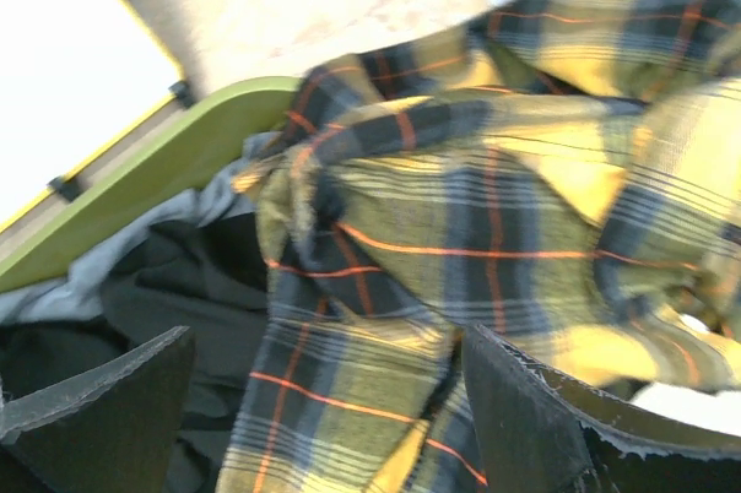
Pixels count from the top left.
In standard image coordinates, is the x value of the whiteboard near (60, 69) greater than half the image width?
No.
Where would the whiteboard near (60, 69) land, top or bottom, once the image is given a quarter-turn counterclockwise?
Bottom.
